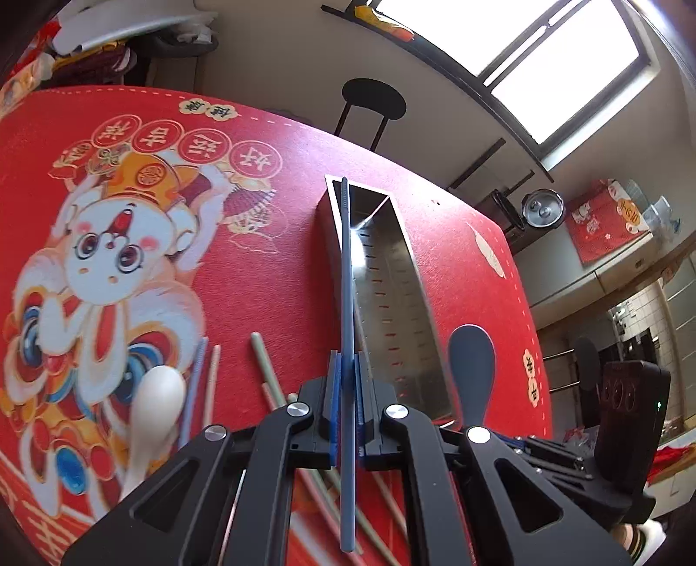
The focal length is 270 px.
**Quick one: how much further out is the slim blue chopstick seen at [347, 305] than pixel [254, 466]? Answer in mm. Leave out the unit.**
84

**Judging from the image, how far is the slim blue chopstick seen at [347, 305] from pixel [402, 72]? Answer in mm. Leave out the unit.**
1121

**Which is at less depth: pixel [402, 72] or pixel [256, 349]?**
pixel [256, 349]

**Depth of pixel [395, 219] from the viewer? Answer in mm. Leave out the unit.**
313

**In this photo, does pixel [178, 120] lie less than 170 mm from the point the shot was taken from?**
No

**Roughly how much farther back than pixel [433, 220] is pixel [439, 88]? Answer in mm. Leave out the unit.**
411

**Please give distance of pixel [439, 88] from pixel [178, 120]. Answer in mm. Leave out the unit.**
1057

